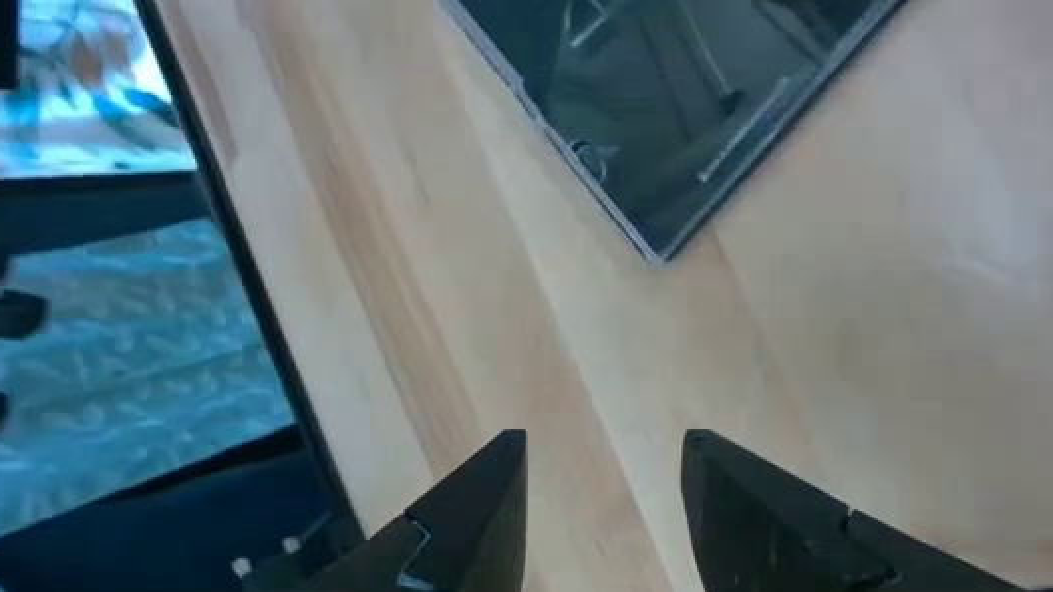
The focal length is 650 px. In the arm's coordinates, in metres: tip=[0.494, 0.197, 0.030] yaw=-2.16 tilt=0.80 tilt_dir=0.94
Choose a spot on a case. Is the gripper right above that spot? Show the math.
Case: pixel (680, 90)
Going straight down, the gripper lands at: (716, 420)
Offset right in the picture ≈ -0.012 m
Offset up in the picture ≈ 0.062 m
Picture right, in the arm's axes = (cos(yaw), sin(yaw)) = (cos(-2.16), sin(-2.16)) = (-0.556, -0.831)
Picture up, in the arm's axes = (-sin(yaw), cos(yaw)) = (0.831, -0.556)
Move = offset right · picture right + offset up · picture up = -0.012 · (-0.556, -0.831) + 0.062 · (0.831, -0.556) = (0.058, -0.025) m
Target = tip + move = (0.494, 0.197) + (0.058, -0.025) = (0.552, 0.172) m
Distance to move = √(0.058² + (-0.025)²) = 0.063 m
Lined up (within 0.02 m)? 0.063 ≥ 0.02, so no
